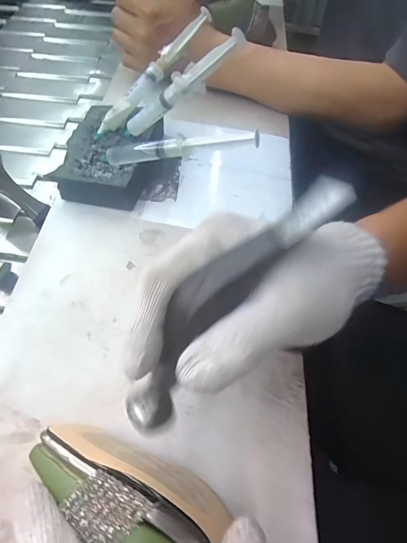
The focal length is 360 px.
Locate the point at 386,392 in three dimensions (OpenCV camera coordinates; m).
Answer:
(0.236, 0.157, 0.460)

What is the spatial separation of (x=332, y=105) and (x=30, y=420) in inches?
17.79

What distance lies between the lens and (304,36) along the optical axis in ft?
6.464

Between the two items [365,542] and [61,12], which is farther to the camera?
[61,12]

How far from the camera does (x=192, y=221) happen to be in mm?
361

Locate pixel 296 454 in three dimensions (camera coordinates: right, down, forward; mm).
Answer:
(65, 128, 249)

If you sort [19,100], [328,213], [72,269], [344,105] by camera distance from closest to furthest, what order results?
[328,213], [72,269], [344,105], [19,100]

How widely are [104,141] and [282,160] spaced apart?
0.201 metres

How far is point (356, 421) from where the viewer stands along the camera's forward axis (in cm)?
46.9

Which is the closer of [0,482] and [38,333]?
[0,482]

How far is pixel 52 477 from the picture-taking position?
18.0cm

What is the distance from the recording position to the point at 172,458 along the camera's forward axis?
242 millimetres

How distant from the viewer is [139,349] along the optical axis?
176 millimetres

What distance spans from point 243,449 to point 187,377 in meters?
0.123

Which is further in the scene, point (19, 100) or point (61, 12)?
point (61, 12)

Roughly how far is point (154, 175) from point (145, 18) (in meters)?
0.200

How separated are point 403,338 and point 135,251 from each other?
0.350 m

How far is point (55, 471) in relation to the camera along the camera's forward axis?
0.181 meters

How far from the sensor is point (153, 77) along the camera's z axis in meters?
0.378

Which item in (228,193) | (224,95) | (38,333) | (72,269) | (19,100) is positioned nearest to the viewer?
(38,333)

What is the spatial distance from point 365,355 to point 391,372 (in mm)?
36

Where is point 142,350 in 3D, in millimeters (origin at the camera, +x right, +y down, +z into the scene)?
(-30, 39, 177)

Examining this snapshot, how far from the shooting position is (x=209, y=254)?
0.607 ft
